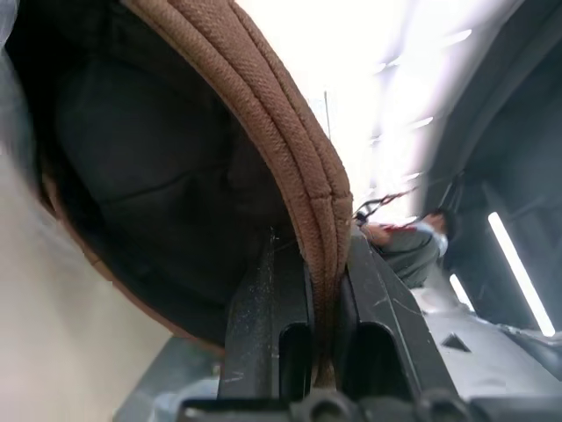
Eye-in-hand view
1. Need depth of point (x=140, y=258) from the camera. Answer in mm.
150 mm.
2. Distance of point (x=56, y=280) from the lens? Answer in mm.
176 mm.
3. How far are point (x=56, y=280) and point (x=236, y=323) from each other? Answer in mm.
157 mm.
4. What's the z-distance of point (x=335, y=314) from the camera? Answer in mm.
73 mm.
